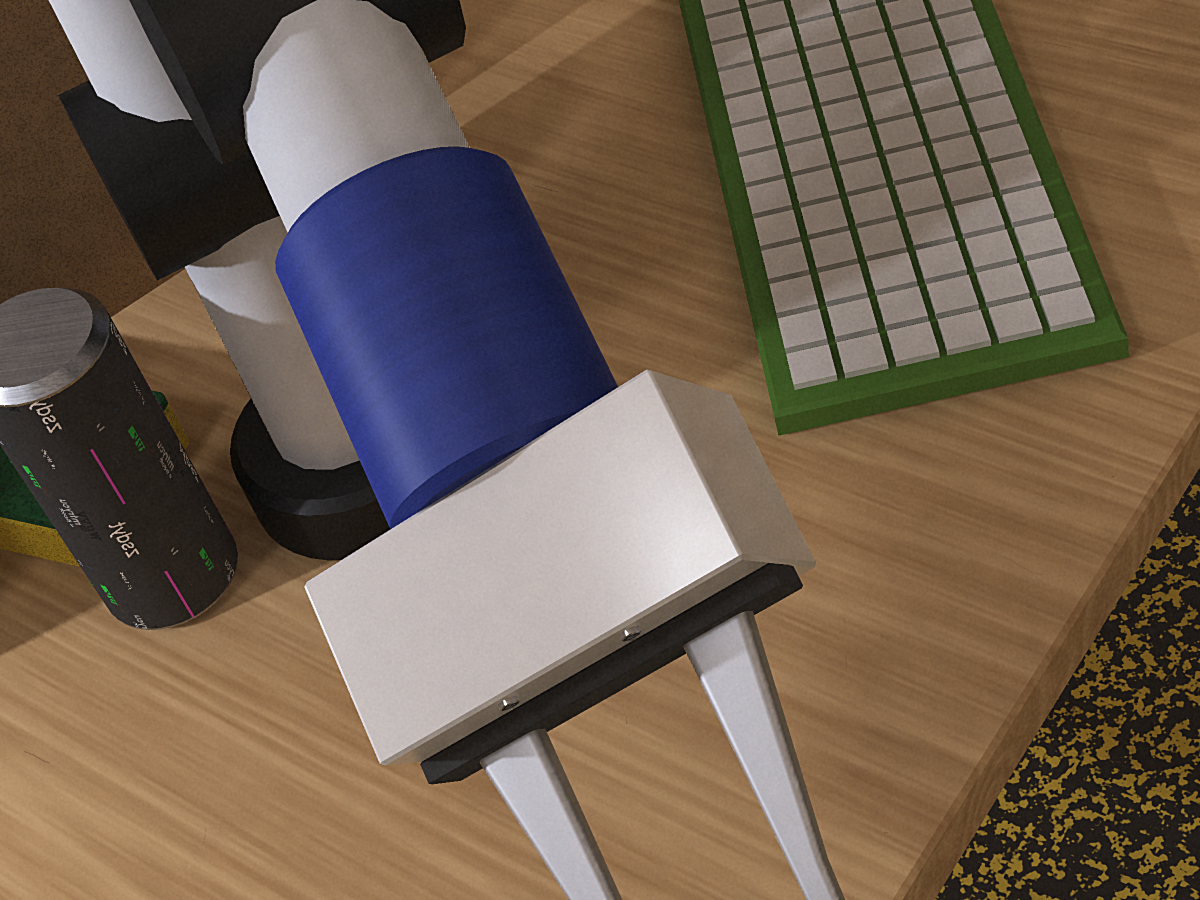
<question>Estimate the real-world distance between the can near (107,462) and point (197,420). Roughly is fine. Answer in a sentence.</question>
<answer>The straight-line distance between the can near (107,462) and point (197,420) is 14 centimeters.</answer>
<question>Is the can near (107,462) nearer to the point the photo was taken from than point (197,420)?</question>
<answer>Yes.</answer>
<question>Quick check: how far is point (94,192) from point (151,517)? Roughly is fine. Tell me briefly.</question>
<answer>Point (94,192) and point (151,517) are 19 centimeters apart.</answer>
<question>How far away does point (271,292) sit from the point where this was shot? Roughly is fine. Tell me briefly.</question>
<answer>The scene depth at point (271,292) is 68 centimeters.</answer>
